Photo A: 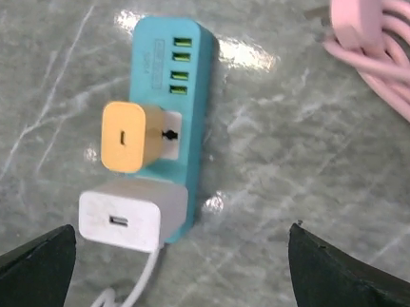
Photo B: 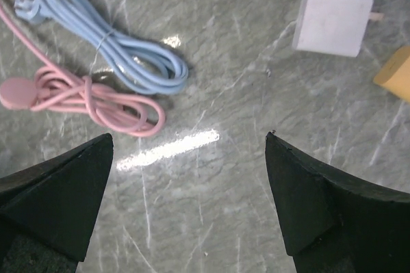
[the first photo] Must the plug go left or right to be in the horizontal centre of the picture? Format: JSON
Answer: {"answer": "left"}
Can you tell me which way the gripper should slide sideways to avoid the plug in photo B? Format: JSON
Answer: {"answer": "right"}
